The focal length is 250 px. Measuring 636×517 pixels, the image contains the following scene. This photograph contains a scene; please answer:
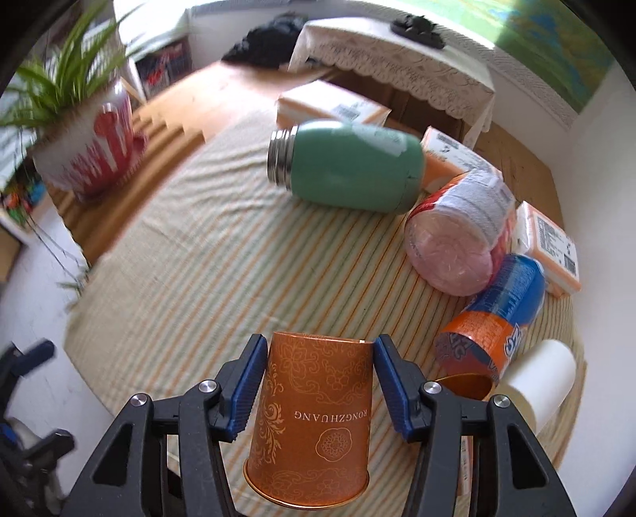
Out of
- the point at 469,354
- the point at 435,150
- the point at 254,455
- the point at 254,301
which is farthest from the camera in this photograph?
the point at 435,150

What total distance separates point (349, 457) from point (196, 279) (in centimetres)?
17.6

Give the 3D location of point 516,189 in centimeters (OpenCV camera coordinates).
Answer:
(86.2, -37.6, 76.5)

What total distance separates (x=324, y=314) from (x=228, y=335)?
78 millimetres

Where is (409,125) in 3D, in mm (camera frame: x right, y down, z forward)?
(433, -725, 965)

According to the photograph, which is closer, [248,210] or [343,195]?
[343,195]

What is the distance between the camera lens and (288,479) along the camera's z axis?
8.0cm

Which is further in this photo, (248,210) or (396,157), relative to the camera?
(248,210)

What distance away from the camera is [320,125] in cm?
17.1

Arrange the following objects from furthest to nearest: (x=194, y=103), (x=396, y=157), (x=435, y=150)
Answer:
(x=194, y=103) → (x=435, y=150) → (x=396, y=157)

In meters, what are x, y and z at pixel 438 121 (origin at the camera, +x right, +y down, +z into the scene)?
(0.539, -0.697, 0.854)

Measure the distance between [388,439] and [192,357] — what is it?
0.17m

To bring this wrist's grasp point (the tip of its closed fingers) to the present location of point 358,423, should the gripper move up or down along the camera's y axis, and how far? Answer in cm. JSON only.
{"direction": "down", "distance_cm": 2.9}

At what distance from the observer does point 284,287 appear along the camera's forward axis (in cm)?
19.7

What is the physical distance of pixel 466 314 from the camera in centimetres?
15.9

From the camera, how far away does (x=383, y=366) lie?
0.313 feet

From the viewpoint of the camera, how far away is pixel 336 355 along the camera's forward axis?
0.330ft

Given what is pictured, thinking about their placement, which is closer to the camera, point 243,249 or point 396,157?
point 396,157

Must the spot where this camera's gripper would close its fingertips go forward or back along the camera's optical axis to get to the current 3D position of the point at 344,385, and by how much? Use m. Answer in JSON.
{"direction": "back", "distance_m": 0.032}

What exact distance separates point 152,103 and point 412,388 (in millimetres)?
1441

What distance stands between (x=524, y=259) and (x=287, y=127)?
29.2cm

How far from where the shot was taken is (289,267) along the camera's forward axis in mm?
203

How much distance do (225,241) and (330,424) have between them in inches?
6.83

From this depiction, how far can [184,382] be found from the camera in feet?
0.53

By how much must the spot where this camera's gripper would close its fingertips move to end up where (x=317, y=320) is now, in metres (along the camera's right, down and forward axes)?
(-0.002, -0.001, 0.061)

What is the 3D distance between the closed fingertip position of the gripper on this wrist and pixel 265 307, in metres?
0.08

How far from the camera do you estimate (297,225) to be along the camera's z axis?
218mm
